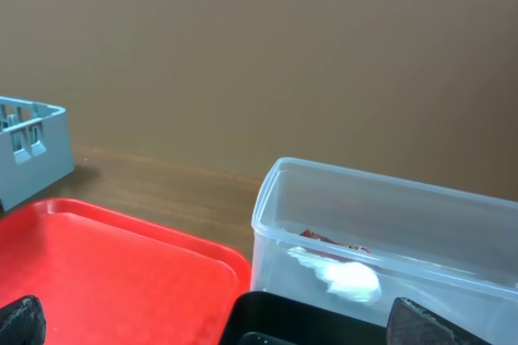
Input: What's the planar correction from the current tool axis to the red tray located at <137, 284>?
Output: left by 0.082 m and down by 0.174 m
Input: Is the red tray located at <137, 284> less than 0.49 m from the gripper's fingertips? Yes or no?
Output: yes
